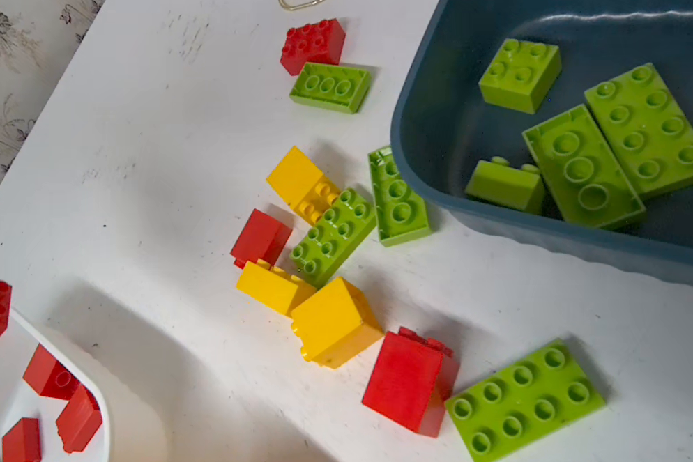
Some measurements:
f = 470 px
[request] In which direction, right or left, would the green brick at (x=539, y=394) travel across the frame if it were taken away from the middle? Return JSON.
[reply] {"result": "right"}
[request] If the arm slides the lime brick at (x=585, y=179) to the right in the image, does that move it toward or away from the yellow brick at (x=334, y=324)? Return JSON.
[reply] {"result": "away from"}
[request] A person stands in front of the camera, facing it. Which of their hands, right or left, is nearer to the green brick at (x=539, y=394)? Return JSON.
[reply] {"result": "left"}
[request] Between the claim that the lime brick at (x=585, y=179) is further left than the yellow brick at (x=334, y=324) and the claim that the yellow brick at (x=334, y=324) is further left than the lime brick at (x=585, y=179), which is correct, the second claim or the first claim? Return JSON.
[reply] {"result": "the second claim"}
